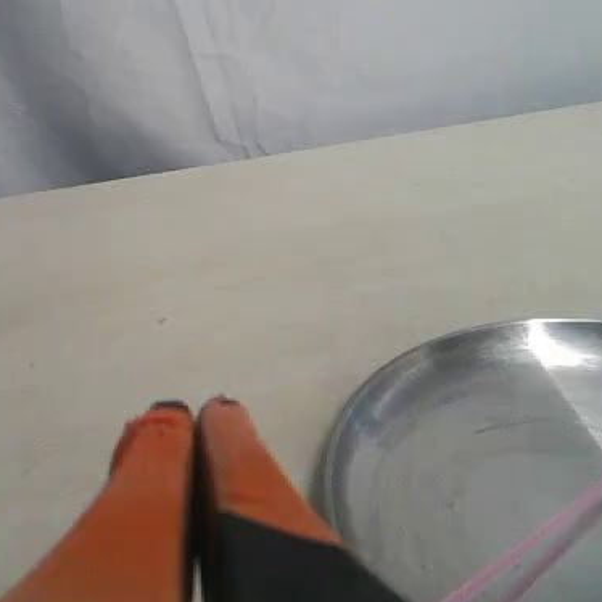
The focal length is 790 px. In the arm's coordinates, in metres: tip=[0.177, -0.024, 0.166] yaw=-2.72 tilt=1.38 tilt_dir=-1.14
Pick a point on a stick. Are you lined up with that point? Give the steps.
Stick: pixel (551, 527)
Spot straight below the gripper: below the image
Error right in the image ≈ 0.139 m
Error up in the image ≈ 0.133 m
Image right, in the arm's axes = (cos(yaw), sin(yaw)) = (cos(-2.72), sin(-2.72)) = (-0.912, -0.409)
Image up, in the arm's axes = (-sin(yaw), cos(yaw)) = (0.409, -0.912)
Move = error right · image right + error up · image up = 0.139 · (-0.912, -0.409) + 0.133 · (0.409, -0.912) = (-0.072, -0.178) m
New position = tip + move = (0.177, -0.024) + (-0.072, -0.178) = (0.105, -0.202) m
Distance to move = √((-0.072)² + (-0.178)²) = 0.192 m
Lined up (within 0.02 m)? 0.192 ≥ 0.02, so no
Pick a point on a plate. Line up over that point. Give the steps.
Plate: pixel (396, 445)
Spot straight below the gripper: below the image
Error right in the image ≈ 0.087 m
Error up in the image ≈ 0.178 m
Image right, in the arm's axes = (cos(yaw), sin(yaw)) = (cos(-2.72), sin(-2.72)) = (-0.912, -0.409)
Image up, in the arm's axes = (-sin(yaw), cos(yaw)) = (0.409, -0.912)
Move = error right · image right + error up · image up = 0.087 · (-0.912, -0.409) + 0.178 · (0.409, -0.912) = (-0.007, -0.198) m
New position = tip + move = (0.177, -0.024) + (-0.007, -0.198) = (0.170, -0.222) m
Distance to move = √((-0.007)² + (-0.198)²) = 0.198 m
Lined up to begin with (within 0.02 m)? 0.198 ≥ 0.02, so no
